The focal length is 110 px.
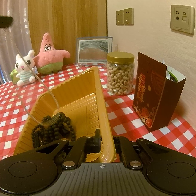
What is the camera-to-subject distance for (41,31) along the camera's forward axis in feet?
1.76

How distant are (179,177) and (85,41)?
0.68 metres

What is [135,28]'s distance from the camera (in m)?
0.40

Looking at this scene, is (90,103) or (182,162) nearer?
(182,162)

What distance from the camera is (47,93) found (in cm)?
28.7

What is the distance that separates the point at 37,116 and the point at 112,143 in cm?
21.1

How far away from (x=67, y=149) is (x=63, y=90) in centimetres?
23.0

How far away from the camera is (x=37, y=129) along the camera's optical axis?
19.8 cm

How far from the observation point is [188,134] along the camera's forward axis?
21.9cm

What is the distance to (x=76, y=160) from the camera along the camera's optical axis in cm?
5.7

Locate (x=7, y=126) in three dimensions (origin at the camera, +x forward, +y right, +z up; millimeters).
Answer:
(285, -315, -93)

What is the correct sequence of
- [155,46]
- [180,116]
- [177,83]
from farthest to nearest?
[155,46] > [180,116] > [177,83]

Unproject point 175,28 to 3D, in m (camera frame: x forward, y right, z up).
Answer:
(0.218, 0.216, 0.206)

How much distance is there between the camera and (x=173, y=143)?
21.0 cm

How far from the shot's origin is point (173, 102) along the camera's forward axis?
20.7cm

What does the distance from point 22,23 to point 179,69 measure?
168.0 cm
